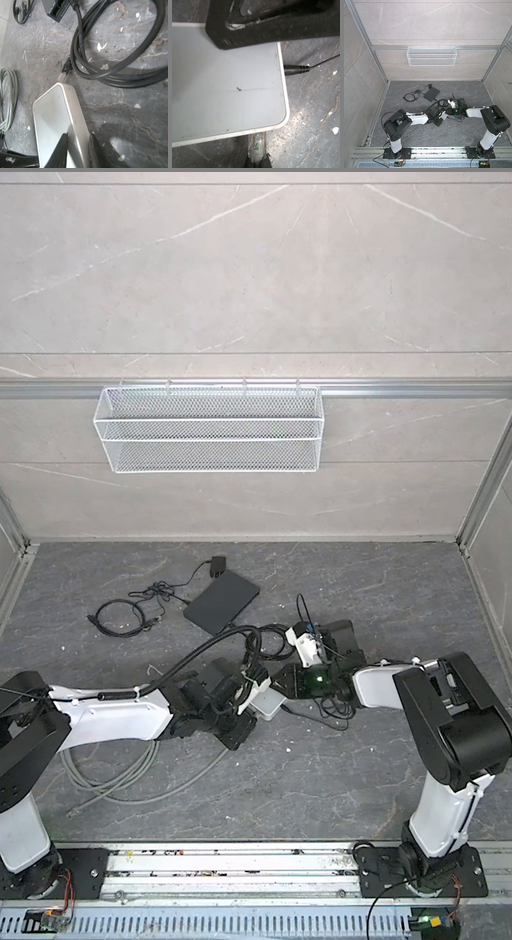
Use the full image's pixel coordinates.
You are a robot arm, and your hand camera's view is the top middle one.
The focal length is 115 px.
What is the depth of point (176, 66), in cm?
7.4
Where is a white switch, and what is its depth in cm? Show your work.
Location: (193, 84)
Opposite edges: (194, 143), (196, 23)
Span in pixels = sqrt((196 - 194)^2 + (143 - 23)^2) = 120 px
Physical span ≈ 7.4 cm
Distance = focal length * physical span / span in pixels = 115 * 7.4 / 120 = 7.1 cm
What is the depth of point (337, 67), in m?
0.12
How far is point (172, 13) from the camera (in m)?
0.09
